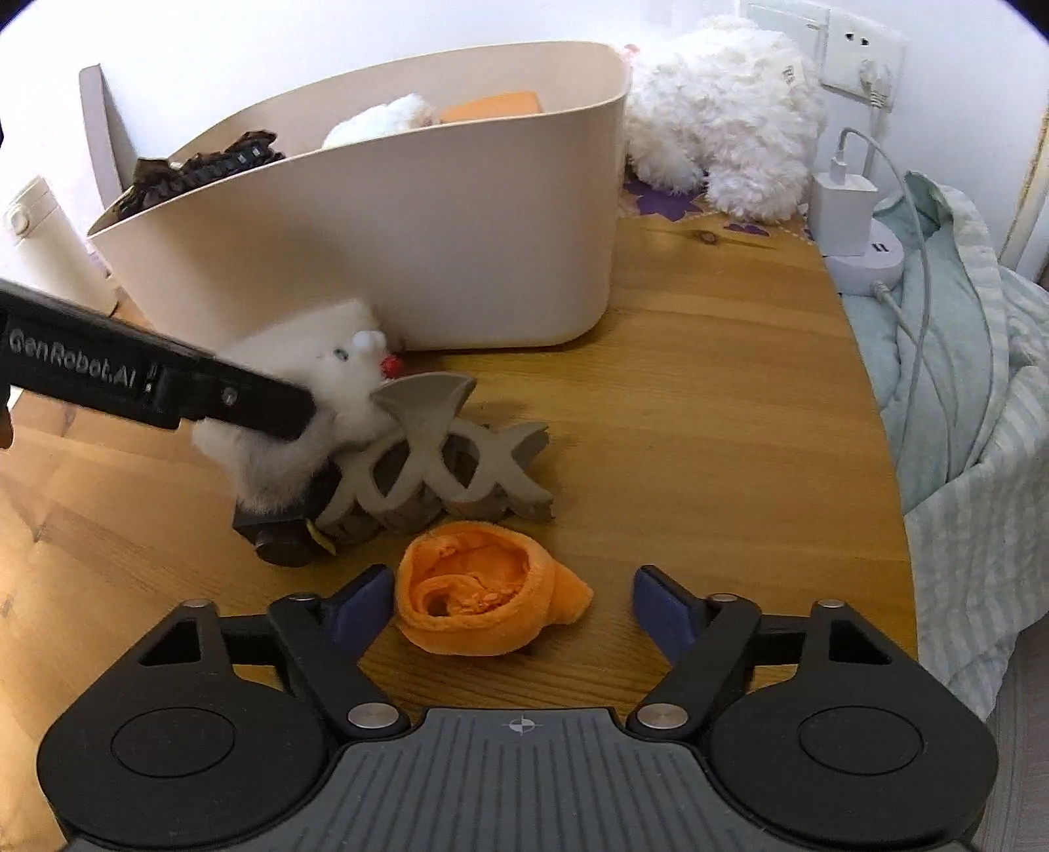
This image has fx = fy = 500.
To move the fluffy white plush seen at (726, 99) away from the middle of the image, do I slide it left or right?
right
Is the horizontal gap from the fluffy white plush to the left edge bigger than half the image width?
yes
